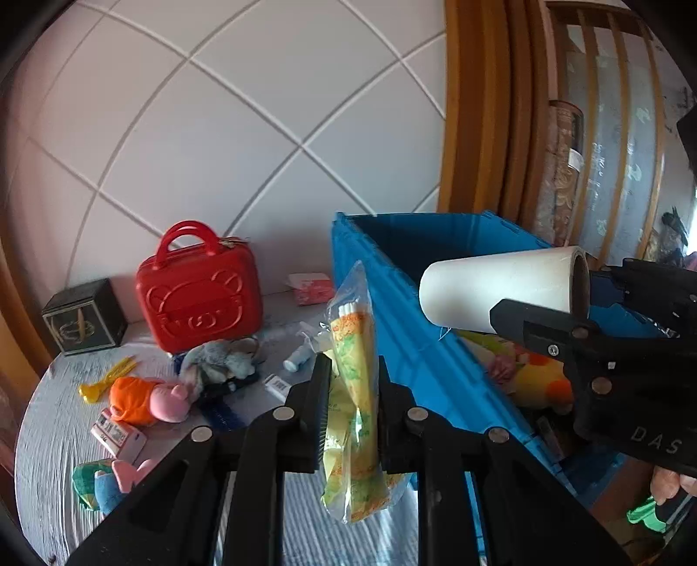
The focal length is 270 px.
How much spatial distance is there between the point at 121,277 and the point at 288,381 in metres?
0.582

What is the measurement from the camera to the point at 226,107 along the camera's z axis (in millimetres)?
470

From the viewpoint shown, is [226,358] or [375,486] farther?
[226,358]

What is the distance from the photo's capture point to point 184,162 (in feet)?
1.646

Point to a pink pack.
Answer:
(312, 287)

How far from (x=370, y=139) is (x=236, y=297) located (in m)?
0.505

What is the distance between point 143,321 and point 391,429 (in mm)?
868

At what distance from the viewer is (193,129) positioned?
465 mm

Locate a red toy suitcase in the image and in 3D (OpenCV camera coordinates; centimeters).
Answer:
(198, 291), at (-31.4, -0.6, 50.6)

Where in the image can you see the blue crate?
[417,343]

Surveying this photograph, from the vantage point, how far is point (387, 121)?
1.889 feet

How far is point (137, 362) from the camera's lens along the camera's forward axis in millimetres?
517

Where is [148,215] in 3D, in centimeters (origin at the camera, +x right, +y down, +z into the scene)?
(-51.2, -20.4, 52.8)

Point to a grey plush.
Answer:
(222, 361)

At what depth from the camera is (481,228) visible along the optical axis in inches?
23.54

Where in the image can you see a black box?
(85, 317)

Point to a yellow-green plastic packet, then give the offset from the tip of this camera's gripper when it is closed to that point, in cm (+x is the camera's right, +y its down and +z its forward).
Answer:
(355, 392), offset (0.3, 0.1, -3.5)

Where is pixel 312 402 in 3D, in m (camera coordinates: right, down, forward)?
(-0.012, 0.037, 0.087)

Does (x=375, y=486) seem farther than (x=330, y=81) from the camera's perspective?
No

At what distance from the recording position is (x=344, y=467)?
0.089 meters

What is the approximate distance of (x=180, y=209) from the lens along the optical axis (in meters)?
0.559

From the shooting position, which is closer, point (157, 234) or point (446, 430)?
point (446, 430)

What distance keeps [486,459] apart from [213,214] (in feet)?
2.358
